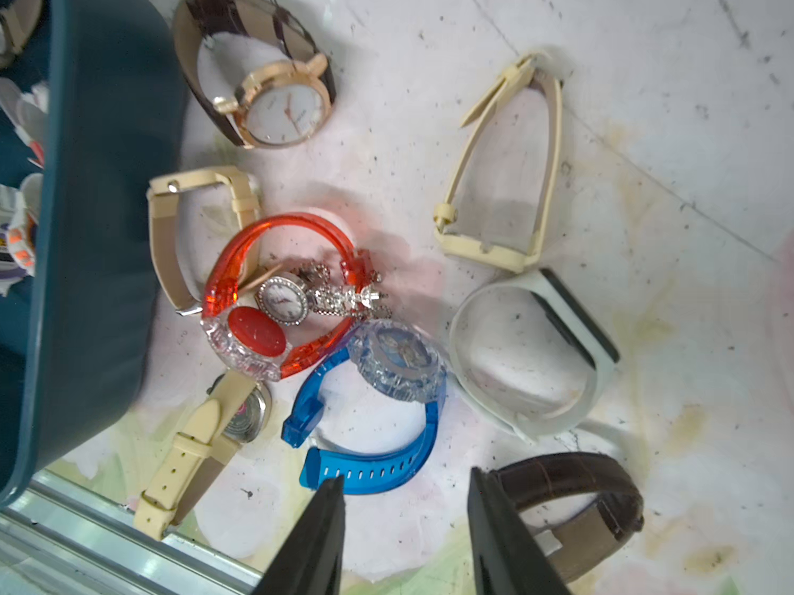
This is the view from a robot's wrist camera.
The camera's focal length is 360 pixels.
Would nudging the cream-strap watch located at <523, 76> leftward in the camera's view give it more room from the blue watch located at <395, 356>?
no
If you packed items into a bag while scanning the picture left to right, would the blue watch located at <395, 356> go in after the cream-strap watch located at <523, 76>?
no
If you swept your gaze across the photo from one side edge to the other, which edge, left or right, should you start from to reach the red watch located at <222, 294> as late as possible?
right
